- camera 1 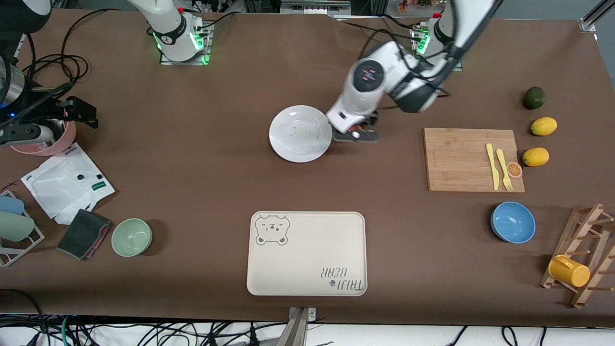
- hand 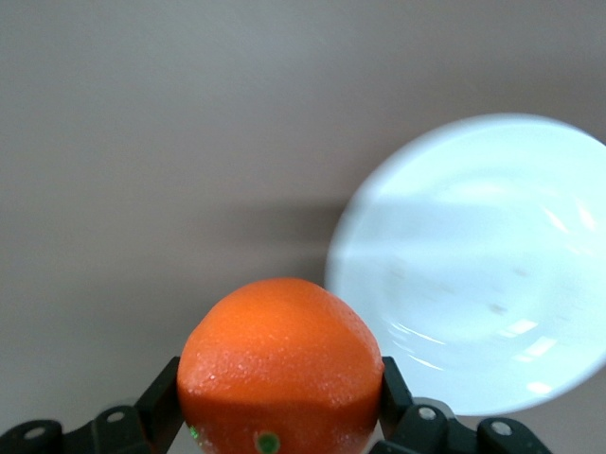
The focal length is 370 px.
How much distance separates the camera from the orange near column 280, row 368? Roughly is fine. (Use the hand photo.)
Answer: Roughly 13 cm from the viewpoint.
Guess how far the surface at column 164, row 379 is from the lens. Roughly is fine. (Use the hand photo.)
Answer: Somewhere near 13 cm.
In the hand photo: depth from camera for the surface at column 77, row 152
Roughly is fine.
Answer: Estimated at 26 cm.
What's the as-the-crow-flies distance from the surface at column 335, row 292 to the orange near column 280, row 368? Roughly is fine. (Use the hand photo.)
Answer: Approximately 15 cm.
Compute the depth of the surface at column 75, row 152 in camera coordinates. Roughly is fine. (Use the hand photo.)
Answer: It's about 26 cm away.
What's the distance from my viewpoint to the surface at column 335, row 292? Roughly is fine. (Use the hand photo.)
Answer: It's roughly 27 cm from the lens.
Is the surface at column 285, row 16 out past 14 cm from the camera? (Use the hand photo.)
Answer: Yes
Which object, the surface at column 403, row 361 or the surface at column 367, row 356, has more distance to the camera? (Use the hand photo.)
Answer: The surface at column 403, row 361, I'd say.
